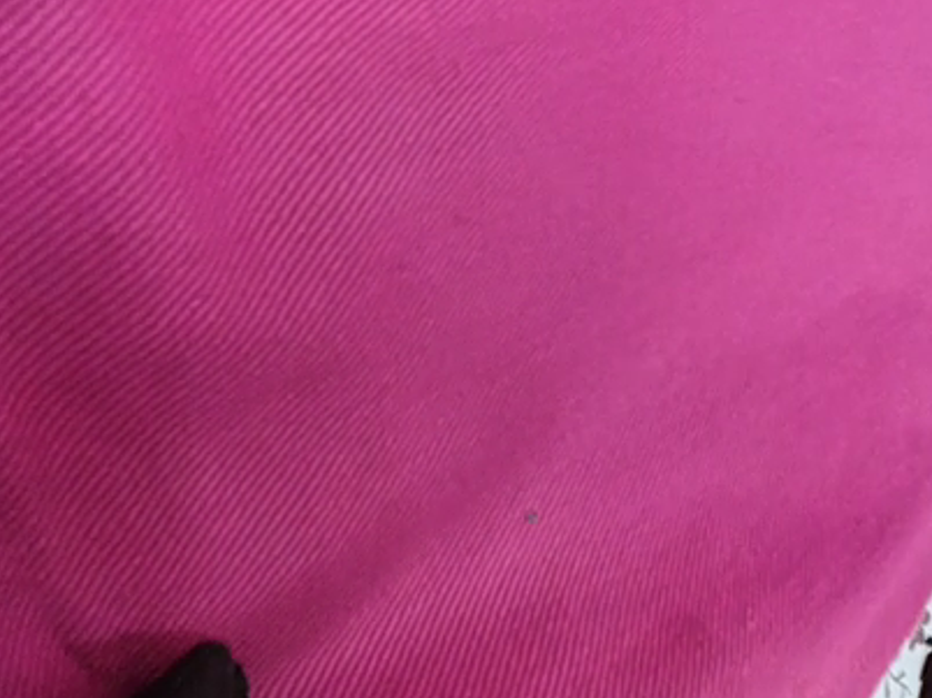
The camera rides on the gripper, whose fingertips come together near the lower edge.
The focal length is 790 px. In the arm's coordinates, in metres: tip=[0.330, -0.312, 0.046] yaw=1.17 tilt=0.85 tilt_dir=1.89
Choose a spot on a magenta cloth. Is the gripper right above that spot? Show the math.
Magenta cloth: at (478, 230)
Going straight down, the gripper lands at: (462, 636)
Error right in the image ≈ 0.003 m
Error up in the image ≈ 0.064 m
Image right, in the arm's axes = (cos(yaw), sin(yaw)) = (cos(1.17), sin(1.17)) = (0.390, 0.921)
Image up, in the arm's axes = (-sin(yaw), cos(yaw)) = (-0.921, 0.390)
Move = error right · image right + error up · image up = 0.003 · (0.390, 0.921) + 0.064 · (-0.921, 0.390) = (-0.058, 0.028) m
New position = tip + move = (0.330, -0.312) + (-0.058, 0.028) = (0.272, -0.284) m
Length of the move = √((-0.058)² + 0.028²) = 0.064 m
Lined up (within 0.02 m)? 0.064 ≥ 0.02, so no
